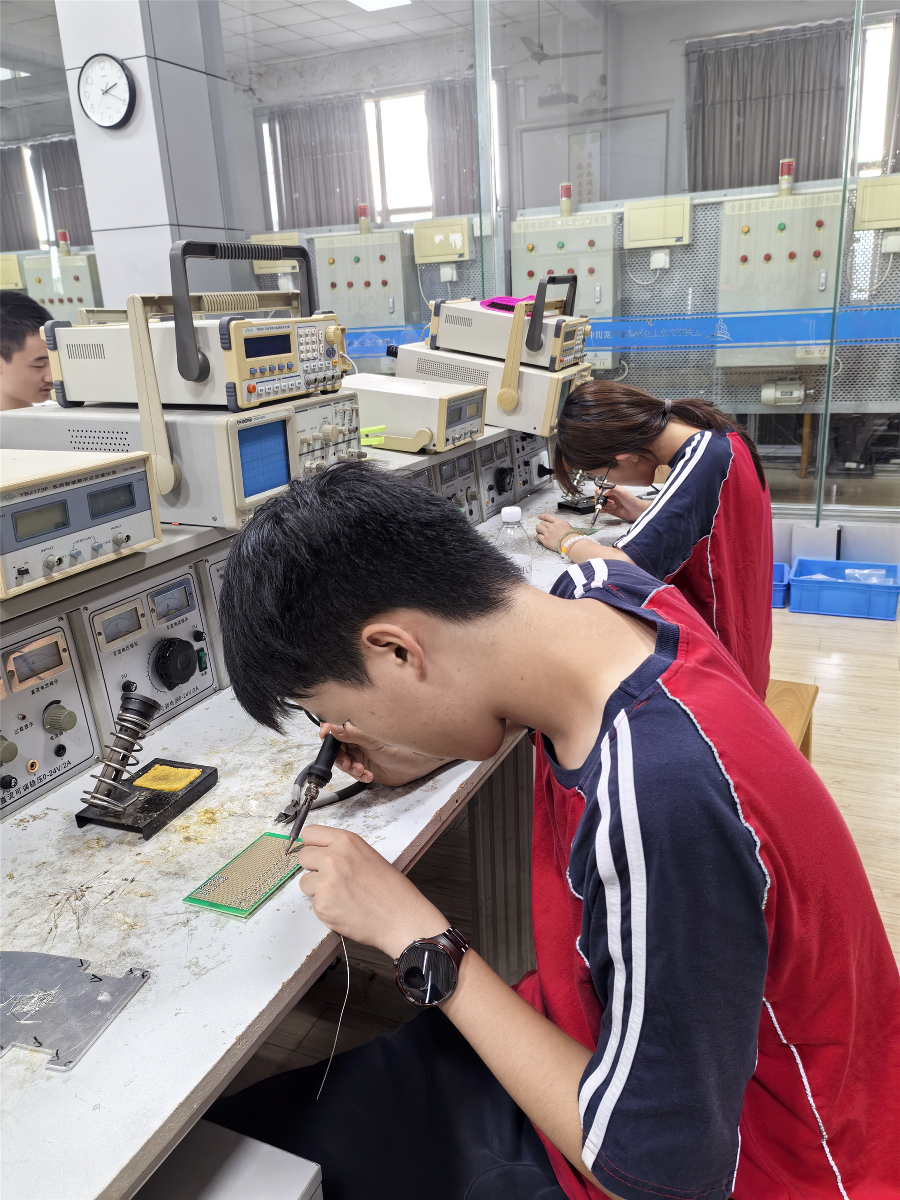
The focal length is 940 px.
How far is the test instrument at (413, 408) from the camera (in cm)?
205.5
